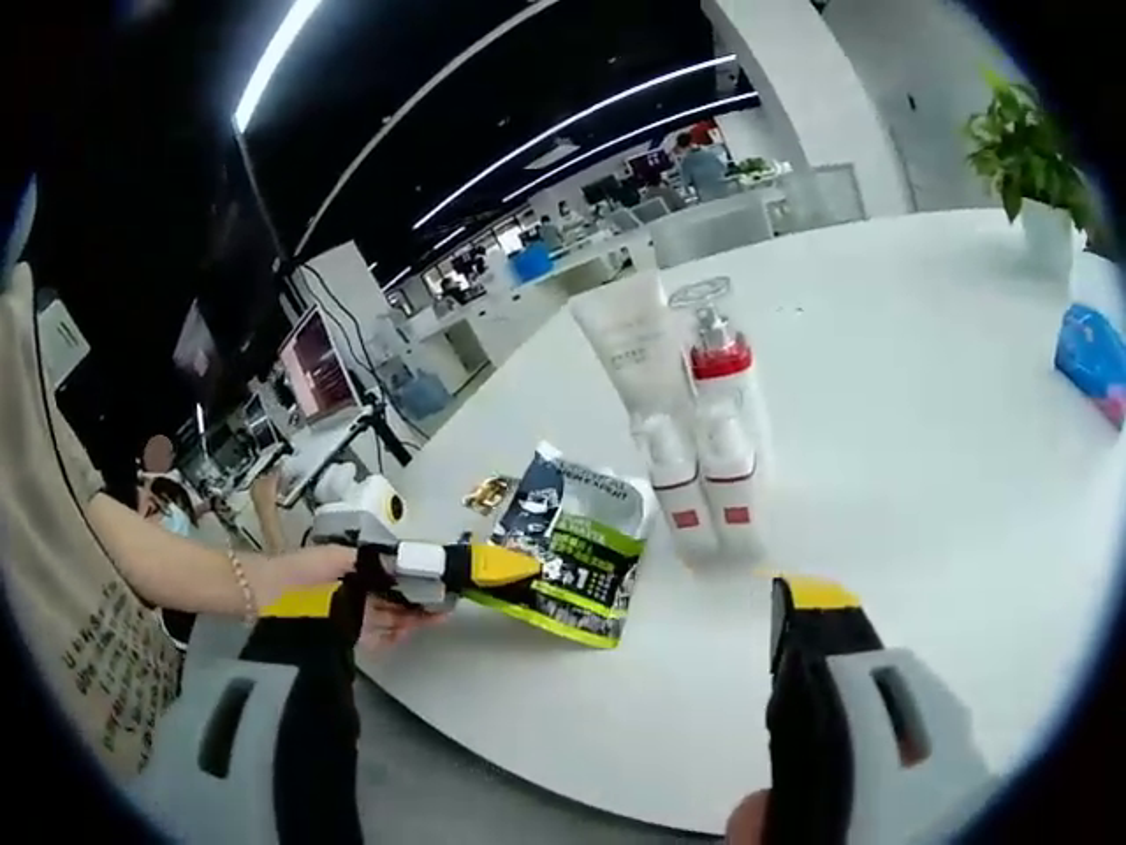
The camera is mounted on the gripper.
Ignore everything else; how wide is the bottle at [674, 467]?
Roughly 28 millimeters.

Distance of the bottle at [674, 467] from the lens?
Roughly 196 millimeters.

